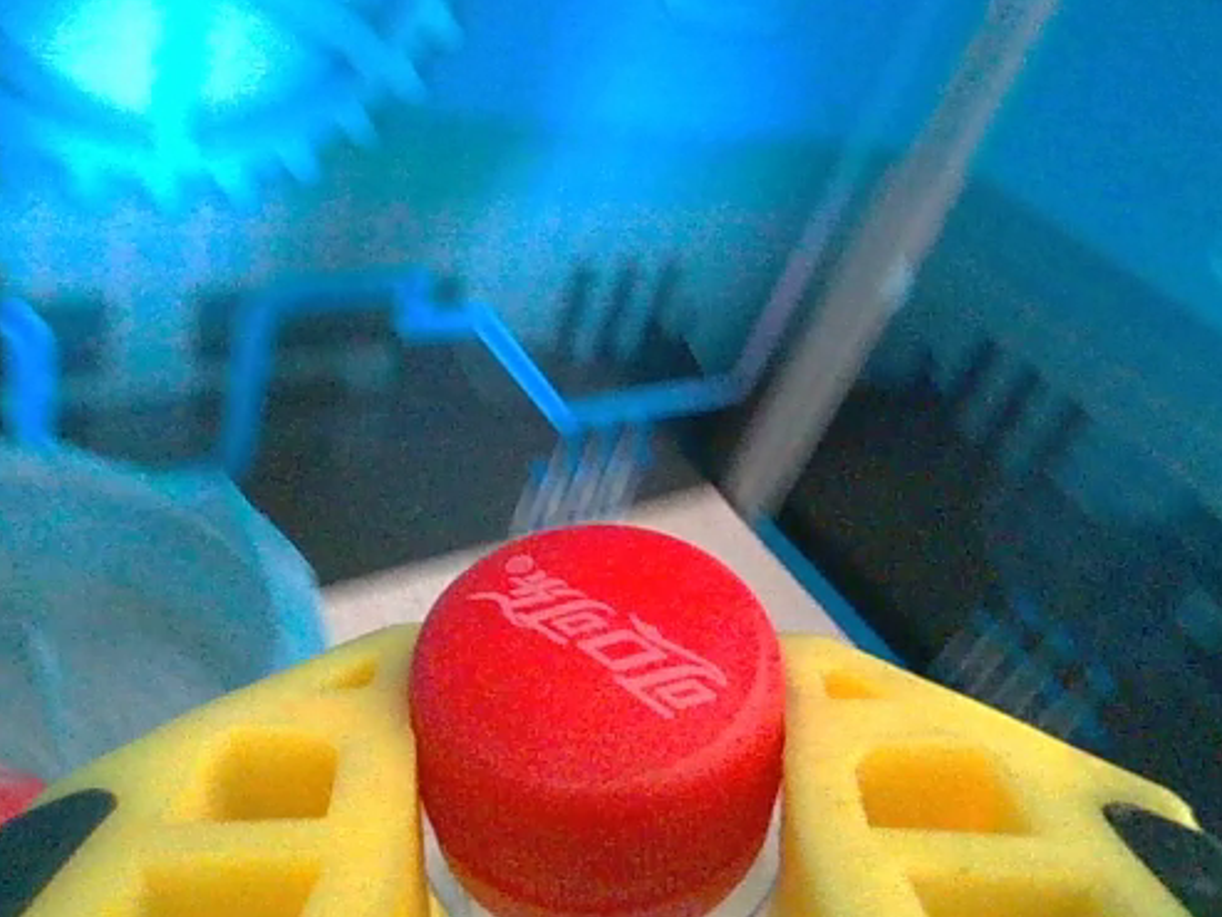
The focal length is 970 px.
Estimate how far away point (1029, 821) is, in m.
0.066
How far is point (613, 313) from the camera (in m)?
0.737
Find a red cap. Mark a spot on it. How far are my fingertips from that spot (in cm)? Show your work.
Where the fingertips would meet: at (600, 695), depth: about 9.3 cm
Red cap: at (596, 670), depth: about 7.5 cm
Forward = object depth - fingertip depth = 7.5 - 9.3 = -1.8 cm
Right of the fingertips: about -0.1 cm
Down from the fingertips: about -0.9 cm
Distance = sqrt(forward^2 + right^2 + down^2) = sqrt((-1.8)^2 + (-0.1)^2 + (-0.9)^2) = 2.0 cm
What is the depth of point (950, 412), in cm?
83.8
